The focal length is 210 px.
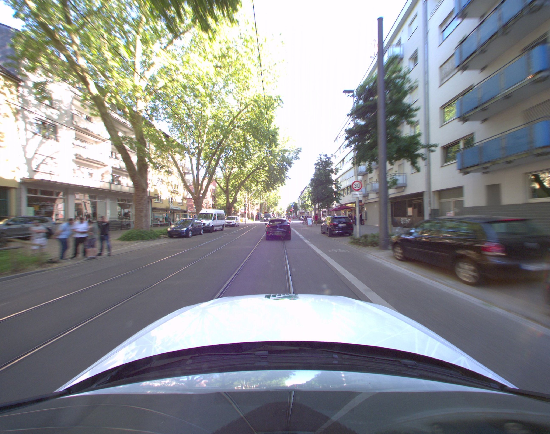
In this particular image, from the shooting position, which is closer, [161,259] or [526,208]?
[161,259]

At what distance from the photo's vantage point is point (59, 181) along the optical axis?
64.1 ft

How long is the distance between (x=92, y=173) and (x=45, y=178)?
5.90 m

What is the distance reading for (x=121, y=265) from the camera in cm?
722

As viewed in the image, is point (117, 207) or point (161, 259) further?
point (117, 207)

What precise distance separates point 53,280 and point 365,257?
9.49 m

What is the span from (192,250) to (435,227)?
9.49 metres

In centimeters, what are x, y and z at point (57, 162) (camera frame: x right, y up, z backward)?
(-2092, 495, -1943)

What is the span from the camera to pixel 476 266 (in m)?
4.31

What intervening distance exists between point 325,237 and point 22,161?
2497 cm

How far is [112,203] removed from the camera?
25458 mm

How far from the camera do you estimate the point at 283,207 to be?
58214 mm

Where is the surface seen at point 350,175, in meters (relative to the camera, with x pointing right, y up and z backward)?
(11.56, 6.44, -33.26)

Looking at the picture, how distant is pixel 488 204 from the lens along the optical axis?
36.4ft

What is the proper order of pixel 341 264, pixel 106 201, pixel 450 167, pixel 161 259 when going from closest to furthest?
pixel 341 264
pixel 161 259
pixel 450 167
pixel 106 201

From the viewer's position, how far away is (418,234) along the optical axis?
598cm

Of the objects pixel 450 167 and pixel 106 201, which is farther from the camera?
pixel 106 201

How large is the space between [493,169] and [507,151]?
2.32m

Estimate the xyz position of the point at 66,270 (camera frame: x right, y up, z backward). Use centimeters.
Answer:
(-709, -179, -686)

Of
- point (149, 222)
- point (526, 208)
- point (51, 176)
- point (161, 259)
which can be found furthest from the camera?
point (51, 176)

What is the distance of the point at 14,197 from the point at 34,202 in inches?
316

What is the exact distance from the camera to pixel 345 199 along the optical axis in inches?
1434

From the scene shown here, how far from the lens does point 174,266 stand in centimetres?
666
